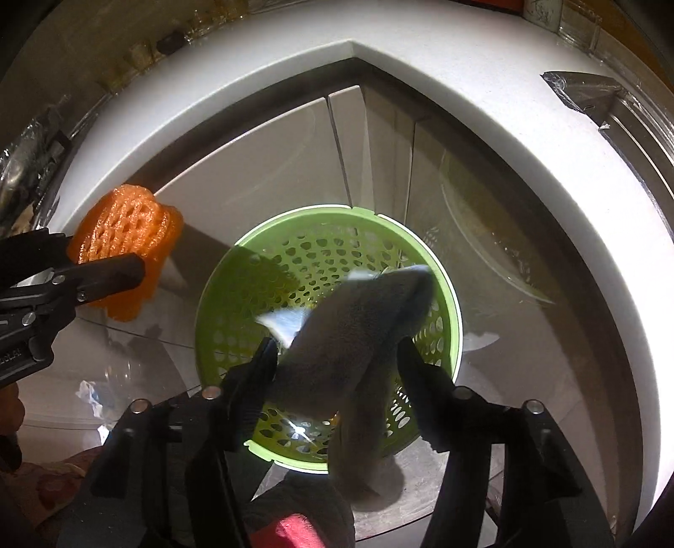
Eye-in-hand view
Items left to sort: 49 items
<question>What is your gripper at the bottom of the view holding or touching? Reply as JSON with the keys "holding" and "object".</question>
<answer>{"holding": true, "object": "grey fabric item"}</answer>
<question>the depth at the surface at (x=116, y=314)? Round it. Don't use digits.</question>
<answer>eleven centimetres</answer>
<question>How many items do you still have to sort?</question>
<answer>There are 49 items left to sort.</answer>
<question>Give the depth of the surface at (x=229, y=151) relative to the camera. Round it. Don't use digits.</question>
<answer>twenty-one centimetres</answer>
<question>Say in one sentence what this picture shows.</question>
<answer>A black gripper holds a grey piece of fabric over a round green perforated basket, with a white worktop curving around behind it.</answer>
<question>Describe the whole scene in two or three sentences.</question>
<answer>A grey cloth item hangs between two black gripper fingers above a green basket full of holes. On the left, another black gripper holds an orange, textured item with holes in it. A white worktop with pale panels beneath it runs around the back and right of the view.</answer>
